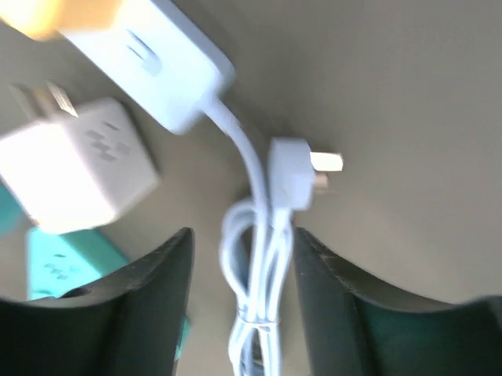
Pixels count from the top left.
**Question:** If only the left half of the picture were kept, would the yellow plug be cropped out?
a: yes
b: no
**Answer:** b: no

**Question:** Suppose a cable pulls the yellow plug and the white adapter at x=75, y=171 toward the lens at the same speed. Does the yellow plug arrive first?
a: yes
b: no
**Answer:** a: yes

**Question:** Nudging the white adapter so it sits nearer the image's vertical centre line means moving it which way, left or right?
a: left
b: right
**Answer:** b: right

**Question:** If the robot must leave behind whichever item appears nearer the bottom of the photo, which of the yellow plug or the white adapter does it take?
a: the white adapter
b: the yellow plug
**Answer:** b: the yellow plug

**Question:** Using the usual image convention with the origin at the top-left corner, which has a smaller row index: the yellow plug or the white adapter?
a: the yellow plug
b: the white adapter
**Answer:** a: the yellow plug

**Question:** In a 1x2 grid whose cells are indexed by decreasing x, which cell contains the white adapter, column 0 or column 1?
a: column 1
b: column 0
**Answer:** a: column 1

